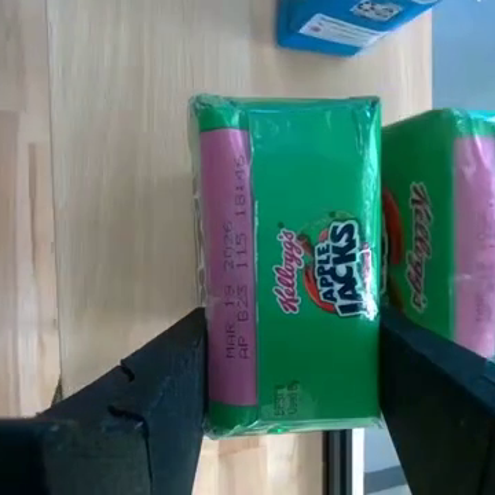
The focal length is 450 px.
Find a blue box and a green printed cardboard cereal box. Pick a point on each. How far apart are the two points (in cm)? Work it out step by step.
Blue box: at (329, 26), depth ≈ 18.9 cm
Green printed cardboard cereal box: at (286, 151), depth ≈ 8.9 cm
Offset in the image plane ≈ 7.9 cm
Depth offset = 18.9 - 8.9 = 10.0 cm
Straight-line distance = sqrt(offset in the image plane^2 + depth offset^2) = sqrt(7.9^2 + 10.0^2) = 12.7 cm
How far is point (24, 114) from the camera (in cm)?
31.3
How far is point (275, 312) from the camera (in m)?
0.089
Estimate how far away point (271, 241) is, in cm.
8.8
